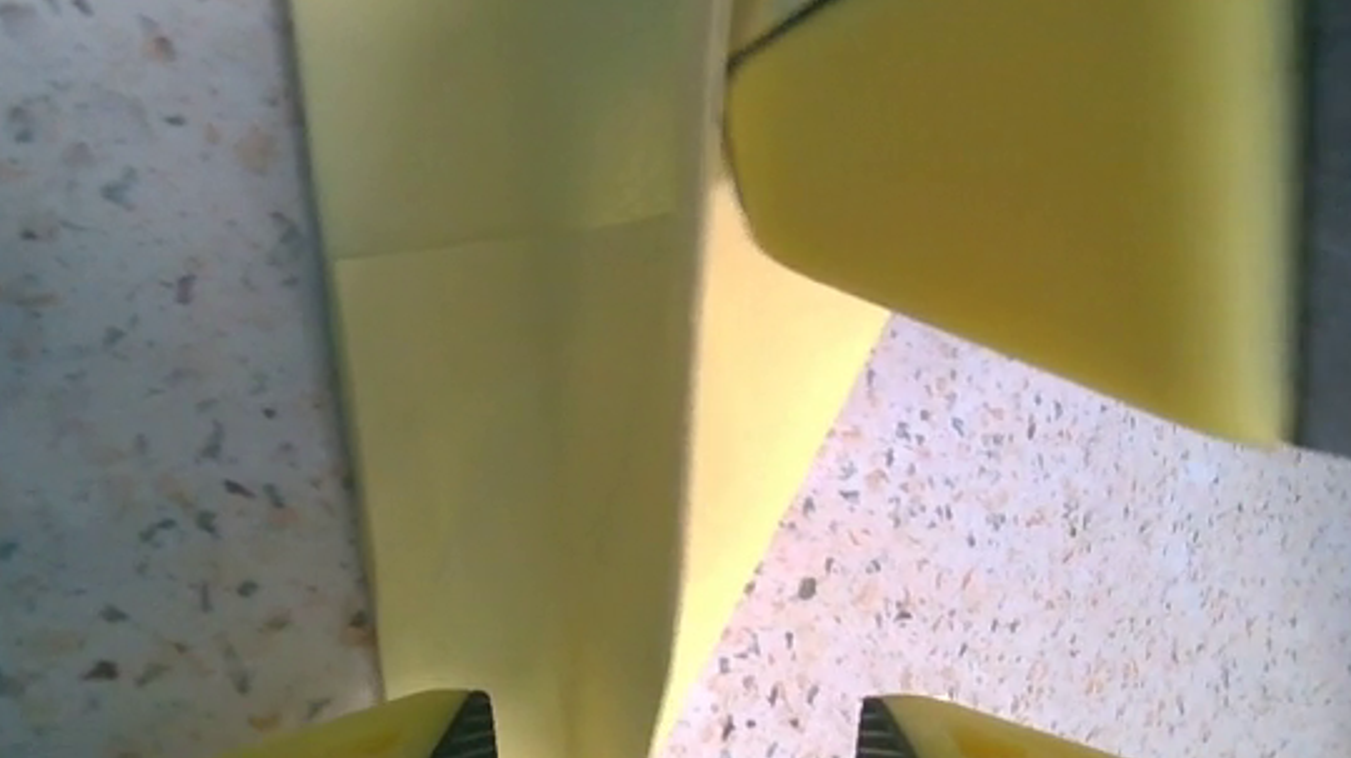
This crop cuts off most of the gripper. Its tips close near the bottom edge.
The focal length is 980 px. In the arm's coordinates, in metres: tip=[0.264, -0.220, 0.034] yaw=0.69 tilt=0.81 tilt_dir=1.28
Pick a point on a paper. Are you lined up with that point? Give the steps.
Paper: at (516, 158)
Going straight down, the gripper lands at: (529, 667)
Error right in the image: about -0.002 m
Error up in the image: about 0.057 m
Image right, in the arm's axes = (cos(yaw), sin(yaw)) = (cos(0.69), sin(0.69)) = (0.771, 0.637)
Image up, in the arm's axes = (-sin(yaw), cos(yaw)) = (-0.637, 0.771)
Move = error right * image right + error up * image up = -0.002 * (0.771, 0.637) + 0.057 * (-0.637, 0.771) = (-0.038, 0.043) m
Goal = tip + move = (0.264, -0.220) + (-0.038, 0.043) = (0.226, -0.177) m
Length of the move = sqrt((-0.038)^2 + 0.043^2) = 0.057 m
Lined up (within 0.02 m)? 0.057 >= 0.02, so no
